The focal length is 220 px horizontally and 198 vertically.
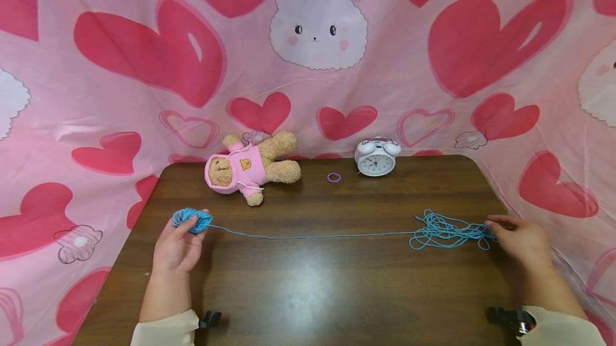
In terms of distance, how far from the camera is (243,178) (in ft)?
2.020

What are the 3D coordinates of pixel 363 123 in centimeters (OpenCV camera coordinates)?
(14.1, -14.1, 57.8)

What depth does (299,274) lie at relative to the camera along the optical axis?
0.512 meters

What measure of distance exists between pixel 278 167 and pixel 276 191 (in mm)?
119

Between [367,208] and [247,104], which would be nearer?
[247,104]

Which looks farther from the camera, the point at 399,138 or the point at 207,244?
the point at 399,138

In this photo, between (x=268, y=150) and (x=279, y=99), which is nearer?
(x=279, y=99)

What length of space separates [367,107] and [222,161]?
1.330ft

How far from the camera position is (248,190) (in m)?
0.619

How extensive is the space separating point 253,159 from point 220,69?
10.45 inches

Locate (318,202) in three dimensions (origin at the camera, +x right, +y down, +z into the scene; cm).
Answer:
(2.8, 9.7, 63.2)

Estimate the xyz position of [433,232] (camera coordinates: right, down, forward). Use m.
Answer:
(0.311, 0.169, 0.559)

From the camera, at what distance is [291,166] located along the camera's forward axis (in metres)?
0.569

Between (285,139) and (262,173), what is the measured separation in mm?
126

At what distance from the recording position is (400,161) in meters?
0.727

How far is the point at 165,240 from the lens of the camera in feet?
1.407

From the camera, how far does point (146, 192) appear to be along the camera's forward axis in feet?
2.121

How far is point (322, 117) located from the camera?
0.556 meters

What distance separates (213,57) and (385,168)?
1.678ft

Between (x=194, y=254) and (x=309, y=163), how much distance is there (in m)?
0.425

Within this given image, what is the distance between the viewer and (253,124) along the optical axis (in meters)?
0.605
